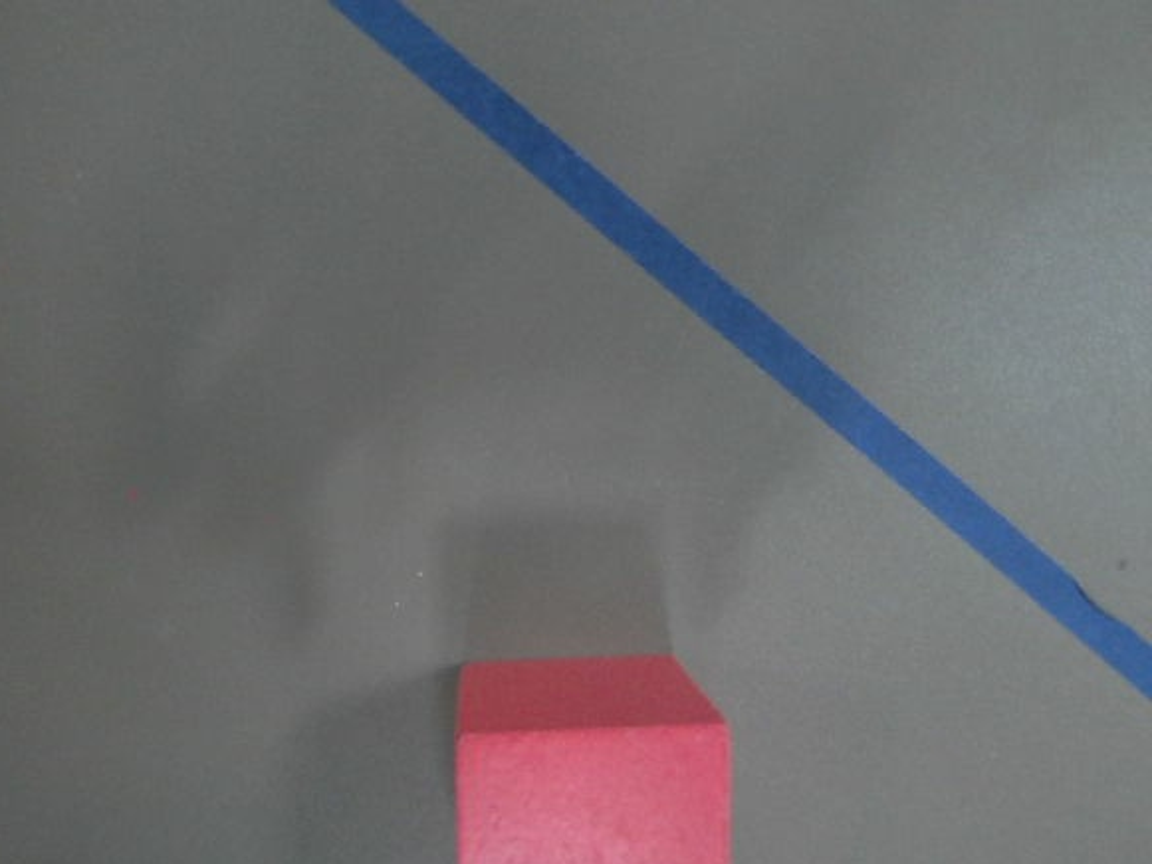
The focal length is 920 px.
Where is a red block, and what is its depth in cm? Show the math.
Location: (589, 757)
Opposite edges: (459, 803), (728, 803)
Apparent span = 728 - 459 = 269 px
Physical span: about 4.7 cm
Distance = focal length * physical span / apparent span = 920 * 4.7 / 269 = 16.1 cm
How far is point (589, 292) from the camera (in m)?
0.20
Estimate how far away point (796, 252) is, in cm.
20.2
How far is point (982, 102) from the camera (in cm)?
20.2
